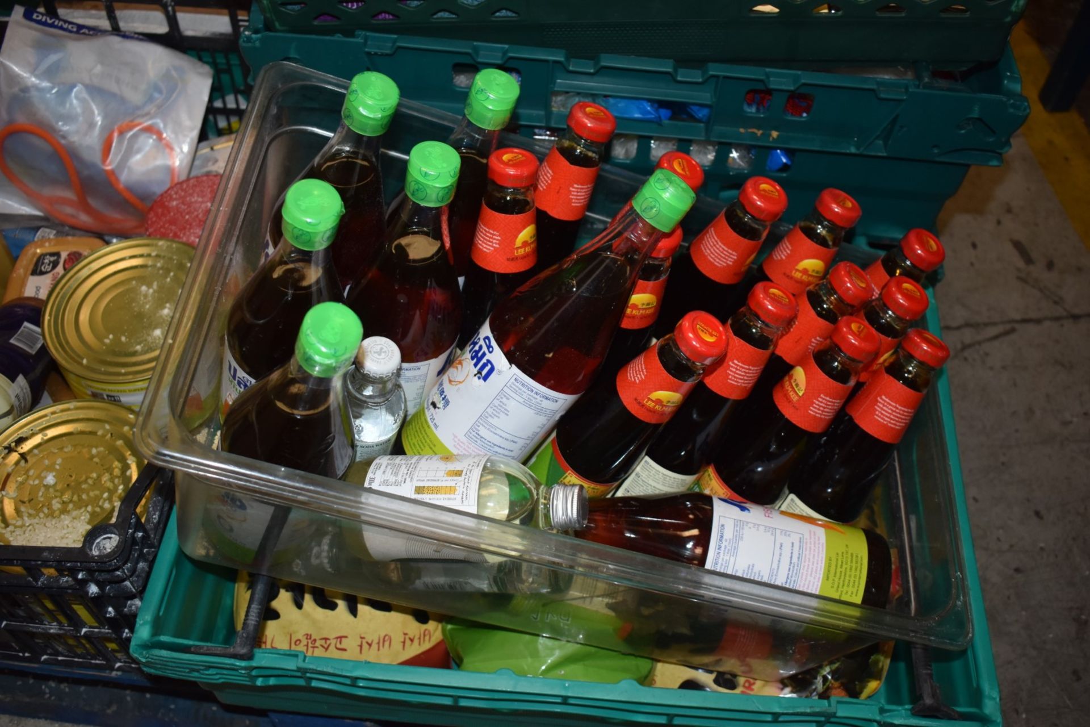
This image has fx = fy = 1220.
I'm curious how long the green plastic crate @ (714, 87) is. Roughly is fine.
roughly 57 cm
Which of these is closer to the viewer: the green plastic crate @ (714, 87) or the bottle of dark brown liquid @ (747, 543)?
the bottle of dark brown liquid
